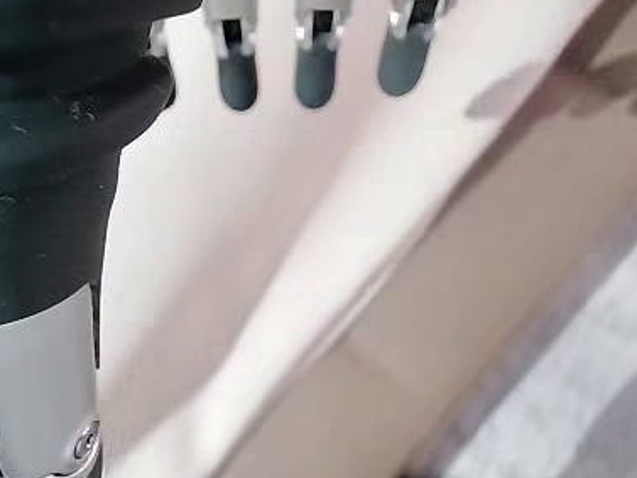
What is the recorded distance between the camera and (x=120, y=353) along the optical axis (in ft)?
0.715

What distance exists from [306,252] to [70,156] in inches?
8.65

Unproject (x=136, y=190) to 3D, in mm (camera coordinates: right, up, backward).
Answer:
(-73, 20, -207)

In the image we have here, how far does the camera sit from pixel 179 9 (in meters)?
0.061

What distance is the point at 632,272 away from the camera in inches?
21.14

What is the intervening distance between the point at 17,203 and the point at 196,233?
17.8 cm

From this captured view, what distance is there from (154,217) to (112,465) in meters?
0.123

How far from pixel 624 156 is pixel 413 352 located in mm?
180

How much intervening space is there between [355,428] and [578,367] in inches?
11.05

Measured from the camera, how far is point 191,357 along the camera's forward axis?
247 millimetres

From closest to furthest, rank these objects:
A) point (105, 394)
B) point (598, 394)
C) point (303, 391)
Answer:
point (105, 394) < point (303, 391) < point (598, 394)

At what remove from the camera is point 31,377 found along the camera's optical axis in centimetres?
5.7

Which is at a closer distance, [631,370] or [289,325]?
[289,325]

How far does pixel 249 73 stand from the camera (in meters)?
0.155

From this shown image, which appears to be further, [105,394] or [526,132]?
[526,132]

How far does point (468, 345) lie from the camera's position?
0.336 m

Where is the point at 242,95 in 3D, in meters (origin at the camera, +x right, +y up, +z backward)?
(-0.023, 0.044, -0.162)

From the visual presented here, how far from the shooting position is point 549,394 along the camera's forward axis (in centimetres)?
50.7

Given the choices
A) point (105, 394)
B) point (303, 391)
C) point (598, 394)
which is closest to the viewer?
point (105, 394)

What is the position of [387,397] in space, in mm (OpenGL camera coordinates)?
(39, -93, -324)

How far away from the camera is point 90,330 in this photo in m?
0.064

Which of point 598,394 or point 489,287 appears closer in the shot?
point 489,287

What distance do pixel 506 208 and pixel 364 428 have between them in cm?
15.8
